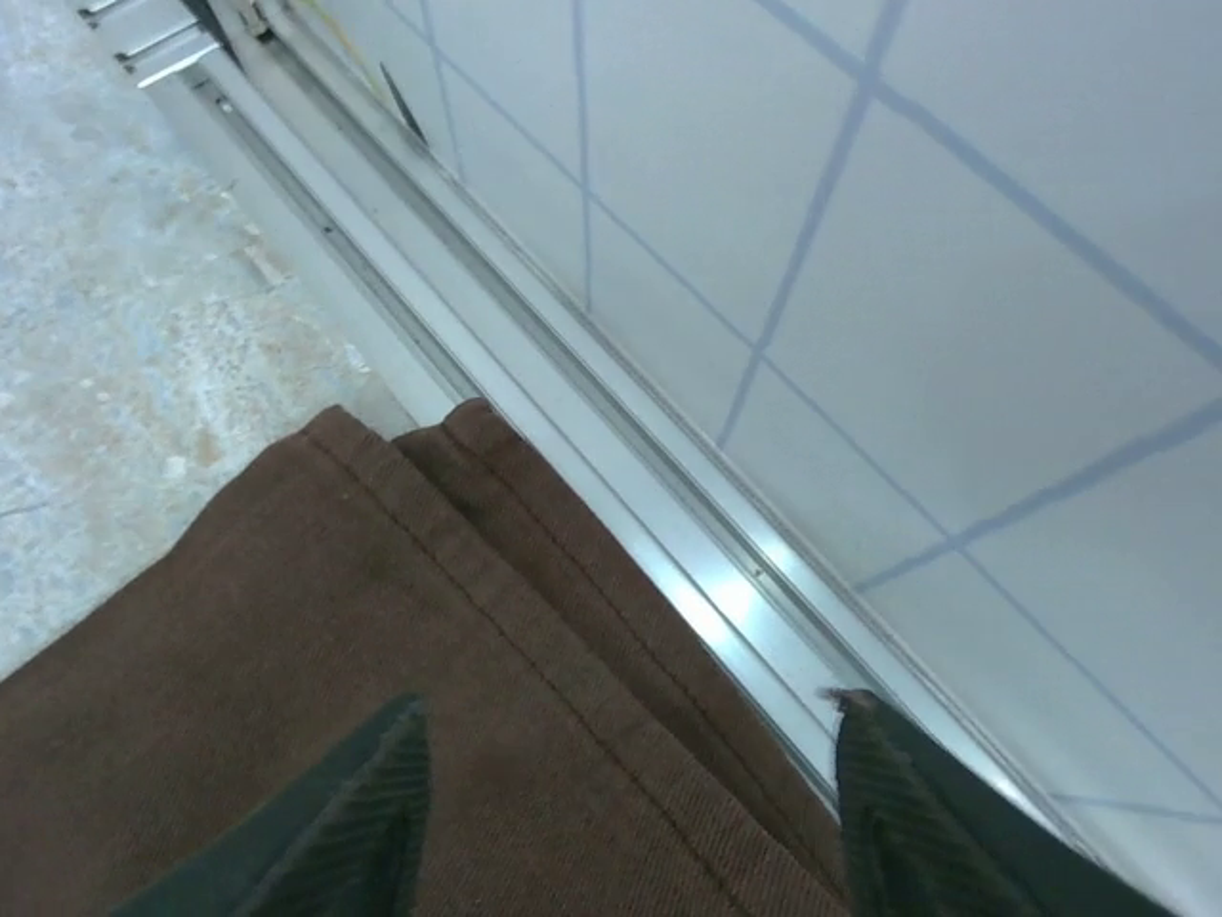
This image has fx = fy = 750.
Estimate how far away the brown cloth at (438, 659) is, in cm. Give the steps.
Real span: about 16.8 cm
Endpoints: (37, 659), (711, 659)
Span in pixels = 711 - 37 = 674 px
Distance = focal length * real span / span in pixels = 750 * 16.8 / 674 = 18.7 cm
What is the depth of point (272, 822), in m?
0.063
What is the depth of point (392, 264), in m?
0.251
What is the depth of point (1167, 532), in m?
0.121
